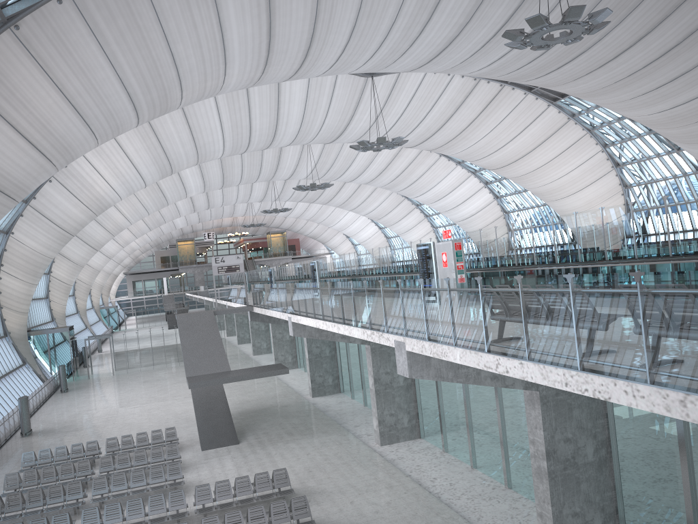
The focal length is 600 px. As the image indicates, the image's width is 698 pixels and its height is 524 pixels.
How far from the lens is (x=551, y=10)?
93.8 feet

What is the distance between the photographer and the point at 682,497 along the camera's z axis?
10885 mm

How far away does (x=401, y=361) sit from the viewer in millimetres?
11458

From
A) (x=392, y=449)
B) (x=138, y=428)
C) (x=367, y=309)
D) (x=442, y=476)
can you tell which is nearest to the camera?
(x=367, y=309)

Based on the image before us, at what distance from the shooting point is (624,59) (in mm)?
32627

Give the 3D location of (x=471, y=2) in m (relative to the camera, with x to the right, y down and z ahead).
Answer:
(5.51, -11.68, 27.22)

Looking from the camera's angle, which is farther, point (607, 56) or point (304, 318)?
point (607, 56)

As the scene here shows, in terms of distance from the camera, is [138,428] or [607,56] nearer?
[138,428]

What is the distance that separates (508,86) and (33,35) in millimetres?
33616

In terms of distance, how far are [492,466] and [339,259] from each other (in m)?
20.4

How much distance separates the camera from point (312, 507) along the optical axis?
16395mm

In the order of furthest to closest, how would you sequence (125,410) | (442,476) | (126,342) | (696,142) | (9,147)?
(126,342) → (696,142) → (125,410) → (9,147) → (442,476)

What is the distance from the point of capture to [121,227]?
198 ft

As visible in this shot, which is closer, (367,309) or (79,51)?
(367,309)

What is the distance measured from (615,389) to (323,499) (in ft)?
41.0

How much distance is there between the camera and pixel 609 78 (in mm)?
34682

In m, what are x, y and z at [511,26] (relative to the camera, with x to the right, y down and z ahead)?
(7.92, -11.48, 29.46)

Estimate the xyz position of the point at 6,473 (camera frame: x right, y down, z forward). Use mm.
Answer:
(-12899, 7945, 22764)

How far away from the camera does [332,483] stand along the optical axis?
18.1m

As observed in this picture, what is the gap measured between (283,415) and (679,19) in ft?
89.1

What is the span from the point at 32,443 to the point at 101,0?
19.1 metres

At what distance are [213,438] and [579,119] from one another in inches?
1500

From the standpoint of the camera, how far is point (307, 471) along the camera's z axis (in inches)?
764
